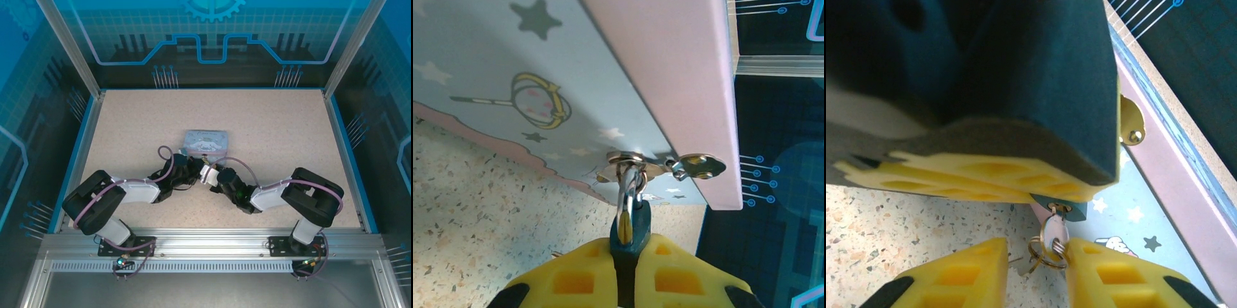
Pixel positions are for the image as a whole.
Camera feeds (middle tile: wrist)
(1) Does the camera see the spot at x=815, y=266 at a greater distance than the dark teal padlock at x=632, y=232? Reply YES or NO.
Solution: YES.
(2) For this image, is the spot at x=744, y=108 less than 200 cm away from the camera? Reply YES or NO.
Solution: YES.
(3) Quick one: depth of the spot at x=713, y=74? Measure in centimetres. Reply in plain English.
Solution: Looking through the camera, the spot at x=713, y=74 is about 5.1 cm away.
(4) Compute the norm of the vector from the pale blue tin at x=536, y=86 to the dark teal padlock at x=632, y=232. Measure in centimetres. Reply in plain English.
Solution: The pale blue tin at x=536, y=86 and the dark teal padlock at x=632, y=232 sit about 4.6 cm from each other.
